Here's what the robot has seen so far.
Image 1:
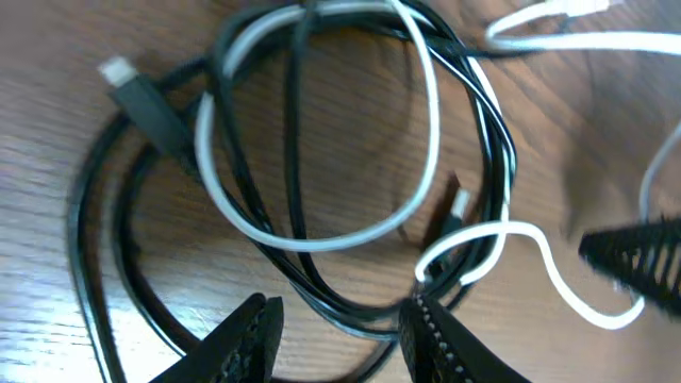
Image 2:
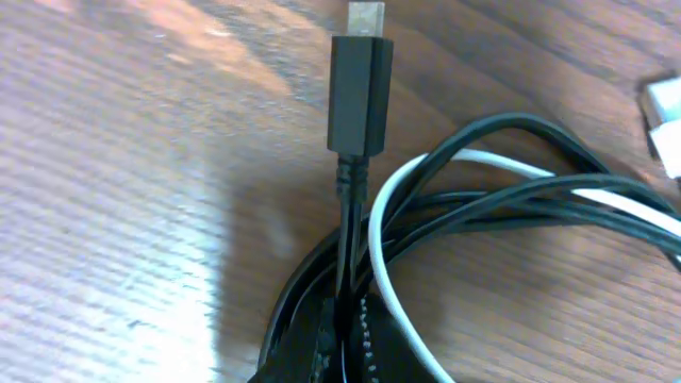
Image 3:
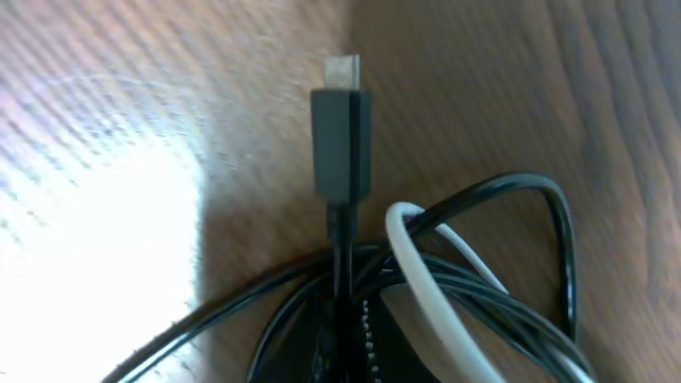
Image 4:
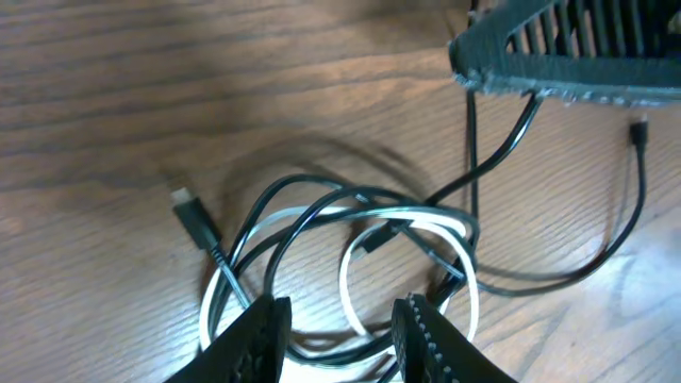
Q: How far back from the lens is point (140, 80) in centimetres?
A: 16.6 cm.
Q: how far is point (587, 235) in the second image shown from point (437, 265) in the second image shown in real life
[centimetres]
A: 4.6 cm.
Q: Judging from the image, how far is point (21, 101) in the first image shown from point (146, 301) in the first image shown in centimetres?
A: 6.7 cm.
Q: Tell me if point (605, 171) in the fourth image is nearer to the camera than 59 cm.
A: Yes.
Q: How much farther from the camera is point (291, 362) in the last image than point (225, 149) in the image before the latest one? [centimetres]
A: 9.8 cm.
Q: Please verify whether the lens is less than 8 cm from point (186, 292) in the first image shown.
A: No.
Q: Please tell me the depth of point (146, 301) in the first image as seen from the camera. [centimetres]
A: 11.1 cm.
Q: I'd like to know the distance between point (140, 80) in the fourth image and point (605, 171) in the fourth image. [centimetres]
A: 33.0 cm.
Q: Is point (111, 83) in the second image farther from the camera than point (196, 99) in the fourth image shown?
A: No.
